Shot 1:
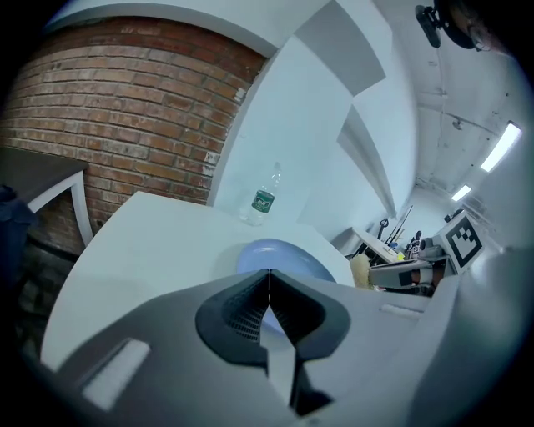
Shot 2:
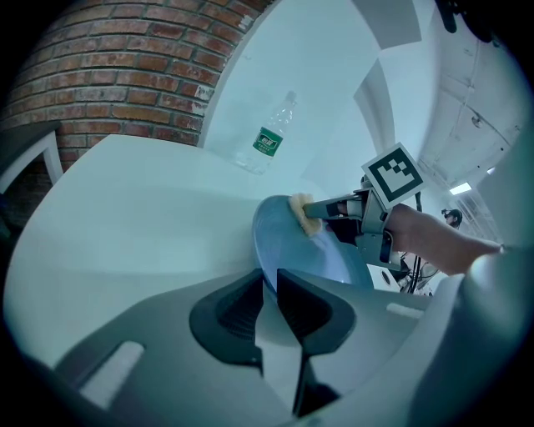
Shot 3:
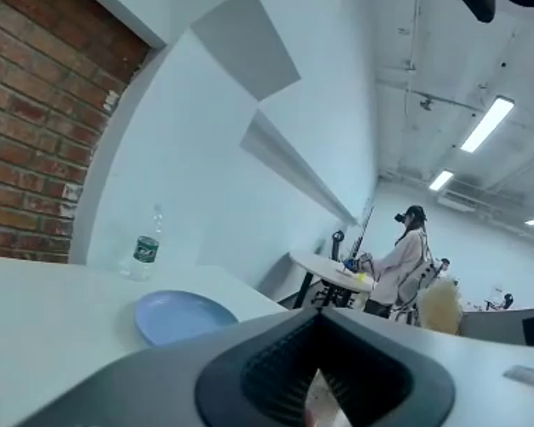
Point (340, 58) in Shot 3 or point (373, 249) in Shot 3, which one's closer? Point (340, 58) in Shot 3.
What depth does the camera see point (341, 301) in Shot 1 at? 5.1 cm.
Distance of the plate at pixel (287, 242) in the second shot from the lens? 18.9 cm.
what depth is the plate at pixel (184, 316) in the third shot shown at 51.2 cm.
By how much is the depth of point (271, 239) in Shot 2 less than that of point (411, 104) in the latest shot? 204.1 cm.
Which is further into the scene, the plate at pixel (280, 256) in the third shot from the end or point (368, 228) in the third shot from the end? Point (368, 228) in the third shot from the end.
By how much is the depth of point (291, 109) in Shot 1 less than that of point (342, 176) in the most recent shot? 187.7 cm.
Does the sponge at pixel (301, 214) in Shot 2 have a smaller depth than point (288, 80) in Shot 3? Yep.
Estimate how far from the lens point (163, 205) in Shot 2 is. 13.6 cm.
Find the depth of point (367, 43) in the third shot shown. 147.8 cm.
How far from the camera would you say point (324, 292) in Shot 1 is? 6.3 cm.
